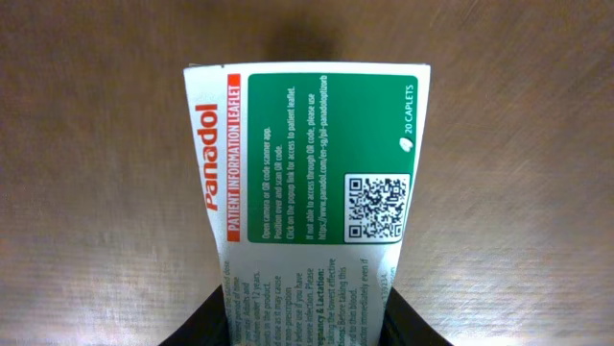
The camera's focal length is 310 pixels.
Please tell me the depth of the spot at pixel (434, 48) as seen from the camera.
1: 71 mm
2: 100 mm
2: 100 mm

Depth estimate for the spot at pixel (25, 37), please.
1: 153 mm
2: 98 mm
2: 98 mm

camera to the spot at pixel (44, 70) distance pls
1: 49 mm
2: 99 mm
2: 99 mm

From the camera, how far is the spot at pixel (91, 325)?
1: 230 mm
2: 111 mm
2: 111 mm

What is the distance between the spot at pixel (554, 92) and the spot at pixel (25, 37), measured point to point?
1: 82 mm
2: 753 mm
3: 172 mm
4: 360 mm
3: 172 mm

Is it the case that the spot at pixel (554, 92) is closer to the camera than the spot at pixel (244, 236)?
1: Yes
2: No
2: No

